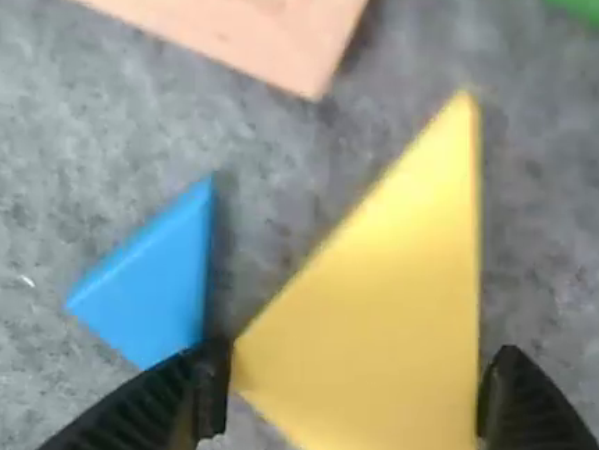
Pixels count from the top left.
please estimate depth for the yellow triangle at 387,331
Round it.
0.11 m

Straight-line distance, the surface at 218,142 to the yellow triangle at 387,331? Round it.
0.04 m

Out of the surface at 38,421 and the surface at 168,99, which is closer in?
the surface at 168,99

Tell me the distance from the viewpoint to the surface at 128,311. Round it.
0.11 m

